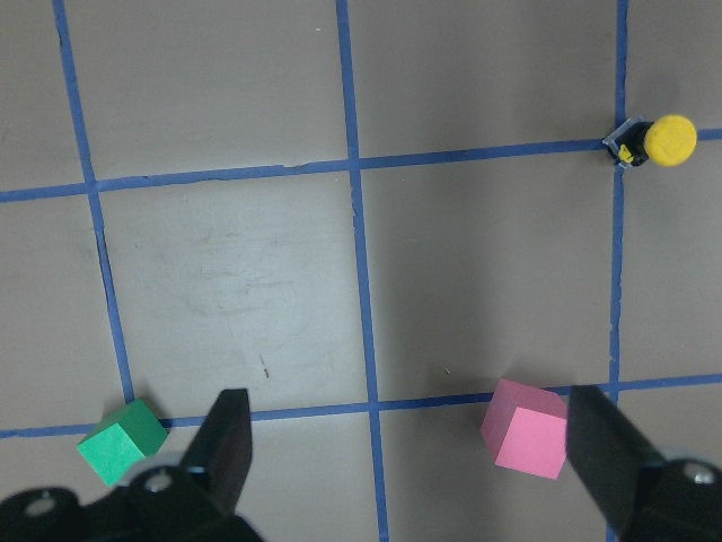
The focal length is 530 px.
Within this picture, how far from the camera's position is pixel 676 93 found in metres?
0.47

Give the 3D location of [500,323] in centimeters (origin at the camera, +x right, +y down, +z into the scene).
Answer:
(12.6, 5.3, 51.1)

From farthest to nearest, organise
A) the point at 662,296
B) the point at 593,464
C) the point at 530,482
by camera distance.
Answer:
the point at 530,482
the point at 662,296
the point at 593,464

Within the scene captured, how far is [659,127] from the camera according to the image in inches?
15.61

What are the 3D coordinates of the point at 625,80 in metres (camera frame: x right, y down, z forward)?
(0.226, -0.167, 0.465)

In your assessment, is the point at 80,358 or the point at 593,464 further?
the point at 80,358

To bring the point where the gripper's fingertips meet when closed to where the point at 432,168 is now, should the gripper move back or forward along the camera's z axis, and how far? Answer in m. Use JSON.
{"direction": "forward", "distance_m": 0.320}

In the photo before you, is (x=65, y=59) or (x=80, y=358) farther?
(x=80, y=358)

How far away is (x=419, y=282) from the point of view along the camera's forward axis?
0.50 metres

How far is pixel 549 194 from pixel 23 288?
50.1cm

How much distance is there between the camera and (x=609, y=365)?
0.52 m

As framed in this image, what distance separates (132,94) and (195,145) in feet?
0.22

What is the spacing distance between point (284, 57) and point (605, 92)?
284mm

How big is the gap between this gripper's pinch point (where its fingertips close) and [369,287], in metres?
0.34

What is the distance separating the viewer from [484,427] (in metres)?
0.52

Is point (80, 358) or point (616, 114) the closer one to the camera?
point (616, 114)

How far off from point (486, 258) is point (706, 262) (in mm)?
211

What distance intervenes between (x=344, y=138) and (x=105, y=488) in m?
0.43

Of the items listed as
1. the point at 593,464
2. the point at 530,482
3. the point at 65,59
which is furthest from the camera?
the point at 530,482

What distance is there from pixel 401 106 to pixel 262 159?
133 mm

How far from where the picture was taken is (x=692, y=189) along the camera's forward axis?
486mm

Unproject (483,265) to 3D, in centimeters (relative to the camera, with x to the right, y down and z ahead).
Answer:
(10.7, -0.3, 49.9)

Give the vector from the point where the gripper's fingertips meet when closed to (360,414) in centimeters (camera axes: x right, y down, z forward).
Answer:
(-2.1, 10.8, 37.0)

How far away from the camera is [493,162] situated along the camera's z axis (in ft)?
1.57

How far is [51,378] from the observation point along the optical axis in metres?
0.52

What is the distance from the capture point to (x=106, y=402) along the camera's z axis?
523 mm

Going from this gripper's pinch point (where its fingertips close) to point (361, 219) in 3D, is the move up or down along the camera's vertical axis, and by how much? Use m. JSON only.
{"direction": "up", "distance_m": 0.084}
